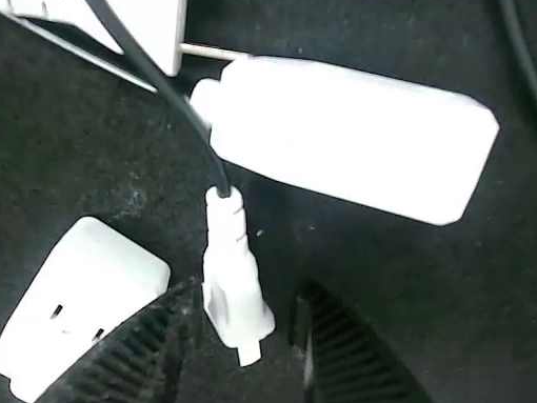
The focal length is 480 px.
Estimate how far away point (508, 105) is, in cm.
11.0
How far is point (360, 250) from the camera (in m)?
0.130
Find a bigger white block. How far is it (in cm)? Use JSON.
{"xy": [349, 135], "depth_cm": 8.4}
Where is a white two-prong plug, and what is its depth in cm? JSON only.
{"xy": [235, 293], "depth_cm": 11.8}
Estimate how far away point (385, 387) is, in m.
0.091
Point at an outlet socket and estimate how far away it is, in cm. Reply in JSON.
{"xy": [80, 304], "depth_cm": 11.8}
